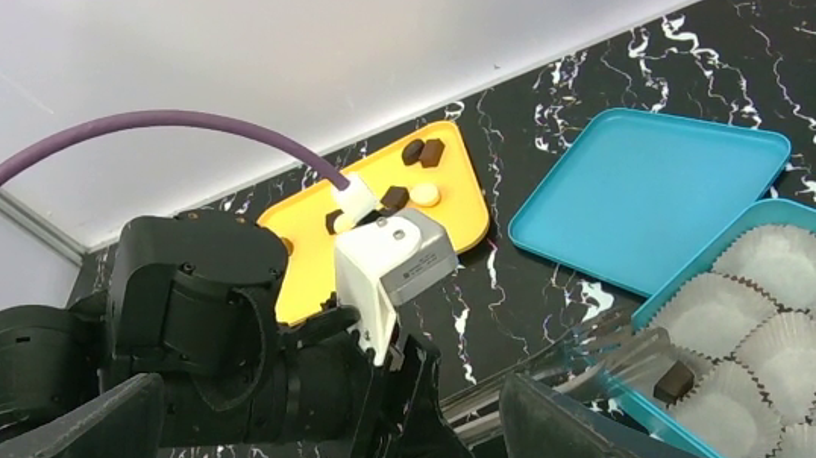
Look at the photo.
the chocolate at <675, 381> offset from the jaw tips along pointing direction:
6in
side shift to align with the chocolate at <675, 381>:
right by 10in
